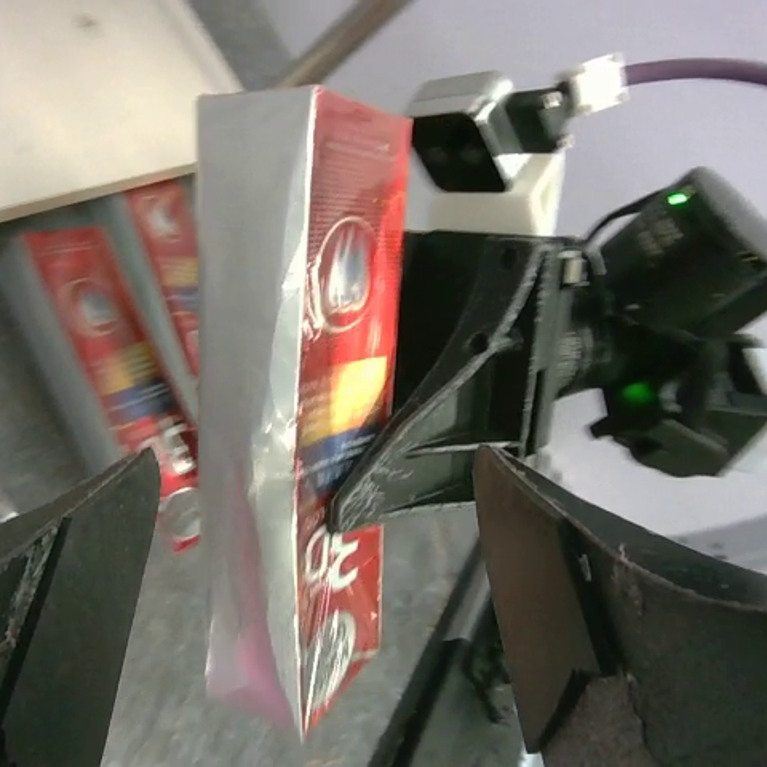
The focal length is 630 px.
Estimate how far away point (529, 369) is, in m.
0.230
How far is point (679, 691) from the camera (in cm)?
6.3
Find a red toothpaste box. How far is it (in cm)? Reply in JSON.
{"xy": [301, 235], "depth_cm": 16.5}
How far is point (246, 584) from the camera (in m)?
0.196
